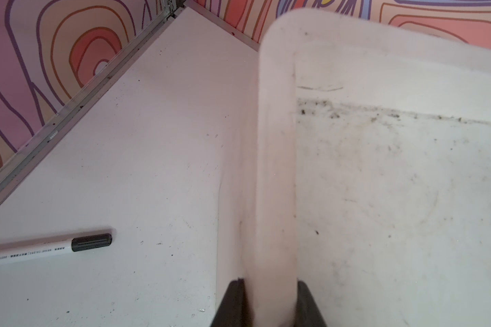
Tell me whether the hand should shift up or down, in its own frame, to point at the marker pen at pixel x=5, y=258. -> Down.
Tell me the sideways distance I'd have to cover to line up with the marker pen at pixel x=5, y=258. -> 28.9 centimeters left.
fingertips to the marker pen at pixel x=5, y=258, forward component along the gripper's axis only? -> About 12.1 centimeters.
